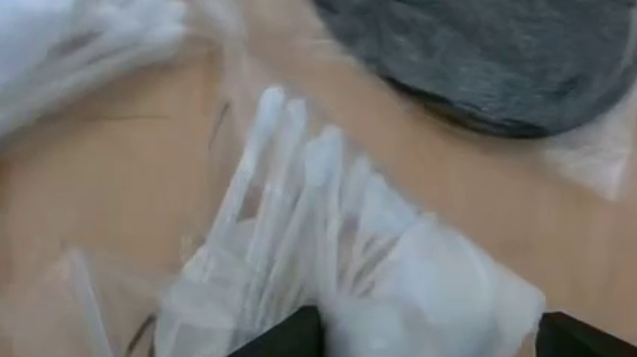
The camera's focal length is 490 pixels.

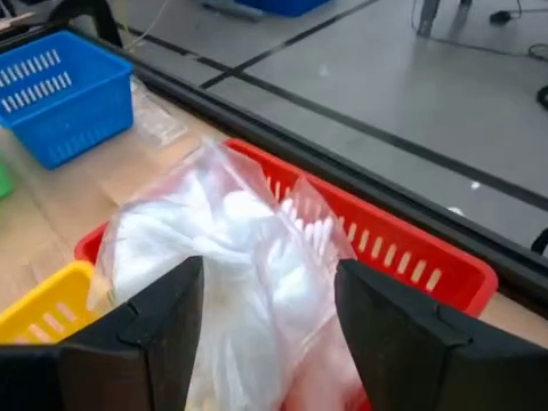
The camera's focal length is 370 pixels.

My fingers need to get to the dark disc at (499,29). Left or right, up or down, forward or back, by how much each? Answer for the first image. Right: 2.0 centimeters, up: 6.3 centimeters and forward: 3.6 centimeters
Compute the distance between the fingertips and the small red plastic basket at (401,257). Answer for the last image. 9.4 centimeters
